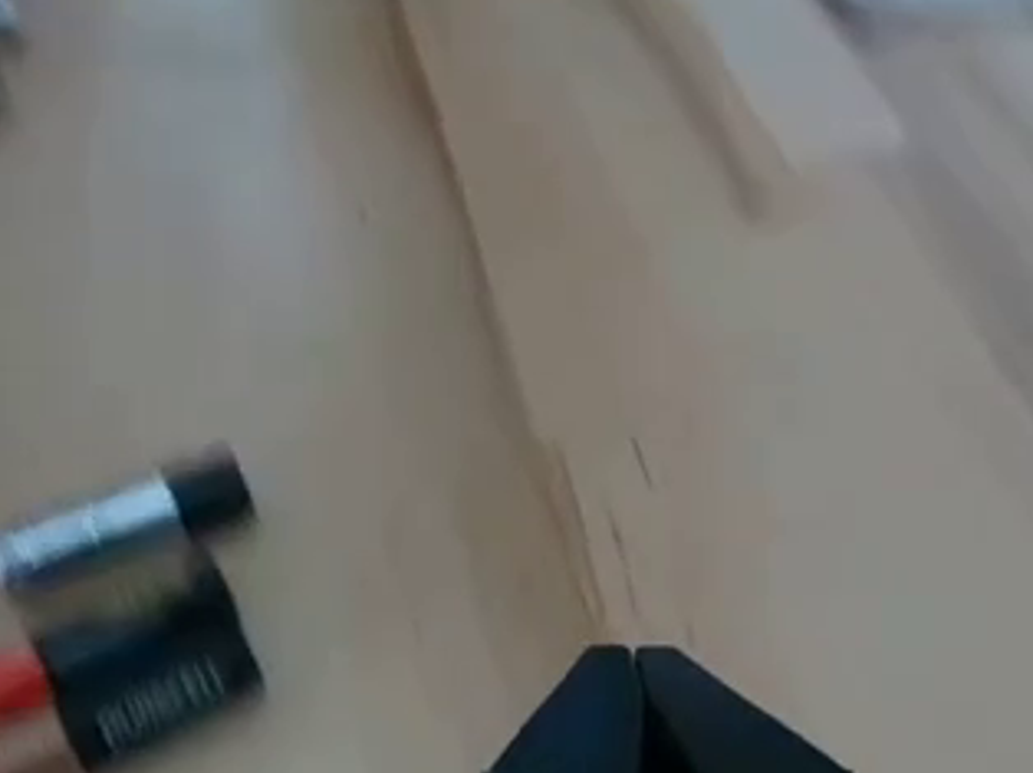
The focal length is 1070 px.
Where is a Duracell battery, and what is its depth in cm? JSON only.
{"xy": [100, 557], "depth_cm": 20.1}
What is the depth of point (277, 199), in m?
0.28
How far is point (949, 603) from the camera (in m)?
0.21
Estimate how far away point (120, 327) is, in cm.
25.0
